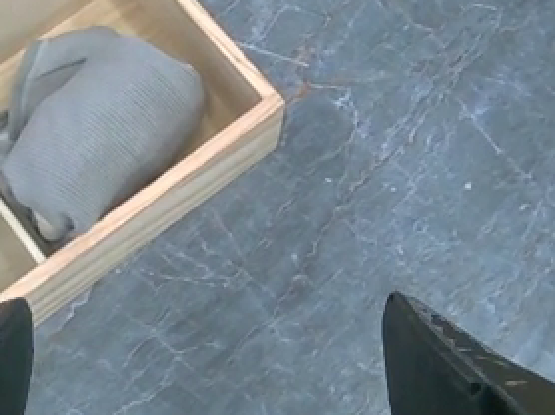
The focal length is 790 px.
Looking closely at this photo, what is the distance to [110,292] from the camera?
0.335 m

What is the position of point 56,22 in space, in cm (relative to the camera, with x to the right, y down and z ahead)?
(-10.4, -8.7, 36.2)

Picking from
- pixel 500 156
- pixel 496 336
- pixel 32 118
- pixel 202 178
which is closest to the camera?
pixel 32 118

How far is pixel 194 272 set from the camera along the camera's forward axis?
34.1cm

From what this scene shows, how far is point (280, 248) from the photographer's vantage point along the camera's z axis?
13.64 inches

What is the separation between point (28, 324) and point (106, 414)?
0.188 metres

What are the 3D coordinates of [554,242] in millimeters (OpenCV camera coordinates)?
(122, 16, 356)

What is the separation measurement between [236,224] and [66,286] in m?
0.080

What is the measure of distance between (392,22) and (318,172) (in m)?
0.085

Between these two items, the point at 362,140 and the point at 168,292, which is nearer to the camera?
the point at 168,292

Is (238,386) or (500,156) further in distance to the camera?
(500,156)

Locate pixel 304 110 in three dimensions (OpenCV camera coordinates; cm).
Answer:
(1.2, -4.5, 36.6)

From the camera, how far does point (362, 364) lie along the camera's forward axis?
33.5cm

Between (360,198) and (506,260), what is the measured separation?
0.227ft

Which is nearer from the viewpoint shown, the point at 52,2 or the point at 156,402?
the point at 156,402

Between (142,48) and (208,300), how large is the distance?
110 mm

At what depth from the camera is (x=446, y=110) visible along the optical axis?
371 millimetres

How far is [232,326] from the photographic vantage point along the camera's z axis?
335mm

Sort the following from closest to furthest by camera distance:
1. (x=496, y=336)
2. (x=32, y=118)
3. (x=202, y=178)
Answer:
(x=32, y=118), (x=202, y=178), (x=496, y=336)

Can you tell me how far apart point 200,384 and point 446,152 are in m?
0.152

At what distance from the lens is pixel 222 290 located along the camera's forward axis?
0.339 metres

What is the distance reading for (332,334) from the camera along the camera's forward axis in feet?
1.107

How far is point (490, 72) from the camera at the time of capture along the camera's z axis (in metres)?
0.378
